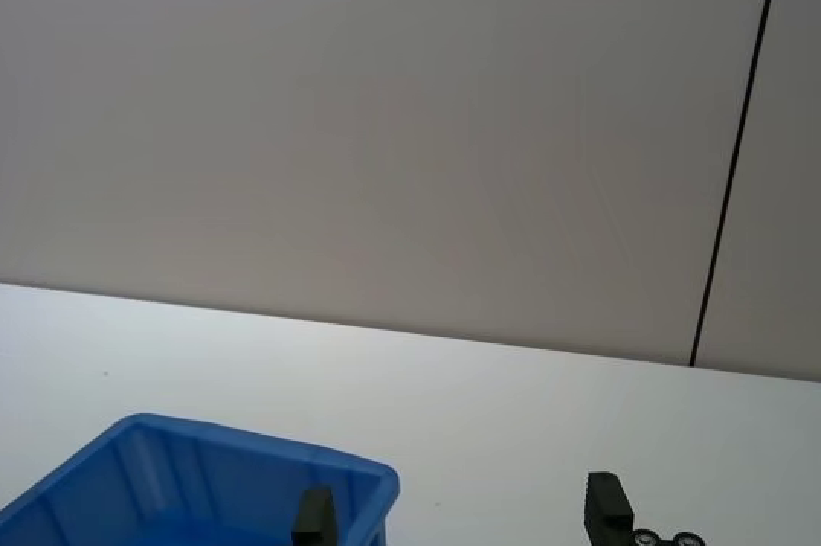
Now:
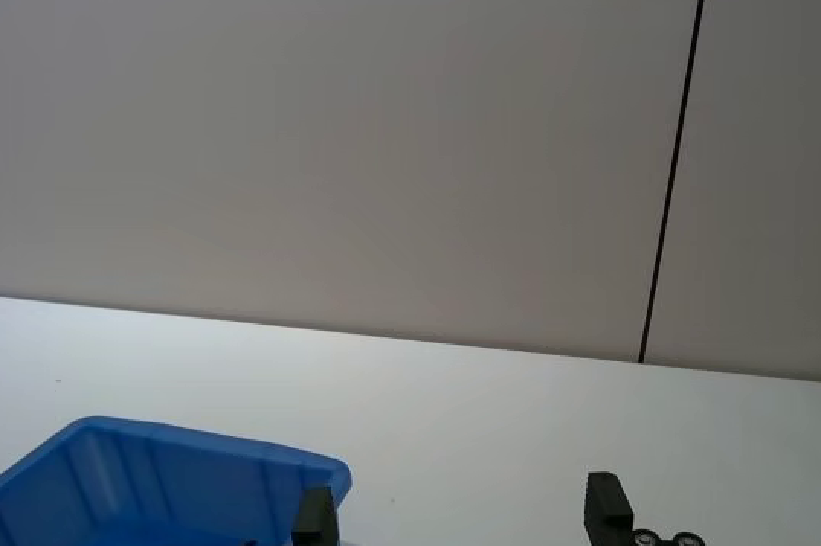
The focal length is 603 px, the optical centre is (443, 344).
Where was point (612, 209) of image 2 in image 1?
[666, 208]
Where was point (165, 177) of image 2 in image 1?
[210, 174]
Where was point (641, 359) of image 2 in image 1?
[692, 362]
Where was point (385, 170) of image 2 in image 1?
[430, 166]
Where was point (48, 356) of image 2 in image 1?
[94, 351]
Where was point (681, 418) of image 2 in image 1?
[736, 426]
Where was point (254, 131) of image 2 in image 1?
[298, 128]
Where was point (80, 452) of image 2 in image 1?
[128, 449]
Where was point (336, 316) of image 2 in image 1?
[377, 314]
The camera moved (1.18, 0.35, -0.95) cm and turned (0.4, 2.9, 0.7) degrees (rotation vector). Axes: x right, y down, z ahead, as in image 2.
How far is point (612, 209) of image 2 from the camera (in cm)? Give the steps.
Same point in image 1: (666, 208)
Lens distortion: small
With the camera's turn undone = (666, 208) rotated by (-0.4, -2.9, -0.7) degrees = (630, 212)
Disparity in x = 630 - 612 = 18 px
Pixels from centre = 630 - 443 = 187 px
Depth = (focal length * move right - pixels from centre * move ahead) / disparity = (603 * 1.18 - 187 * (-0.95)) / 18 = (711.54 - (-177.65)) / 18 = 889.19 / 18 = 49.4 cm
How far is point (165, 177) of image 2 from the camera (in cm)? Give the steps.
Same point in image 1: (210, 174)
Lens distortion: small
With the camera's turn undone = (210, 174) rotated by (-0.4, -2.9, -0.7) degrees = (173, 178)
Disparity in x = 173 - 165 = 8 px, too small to triangulate
Depth: about 57.3 cm
